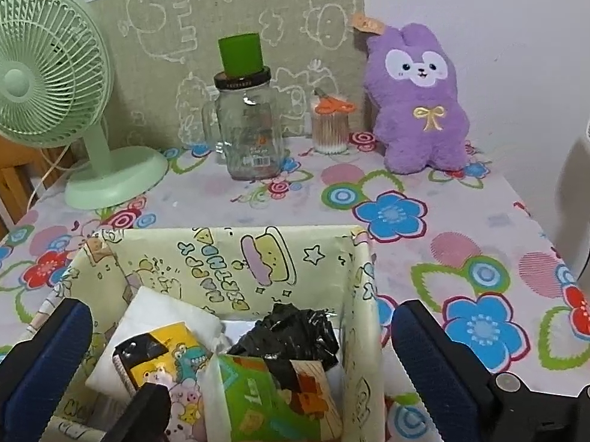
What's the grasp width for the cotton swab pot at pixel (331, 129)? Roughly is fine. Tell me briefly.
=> About 6 centimeters.
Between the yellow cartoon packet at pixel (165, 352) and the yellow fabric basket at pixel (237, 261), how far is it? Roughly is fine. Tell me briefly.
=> About 8 centimeters apart.
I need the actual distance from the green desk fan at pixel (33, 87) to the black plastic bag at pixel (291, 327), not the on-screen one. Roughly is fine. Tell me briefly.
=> About 37 centimeters apart.
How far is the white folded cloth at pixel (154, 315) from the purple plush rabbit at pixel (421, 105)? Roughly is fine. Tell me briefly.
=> ~39 centimeters
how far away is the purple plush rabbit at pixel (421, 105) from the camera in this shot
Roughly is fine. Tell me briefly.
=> Depth: 42 centimeters.
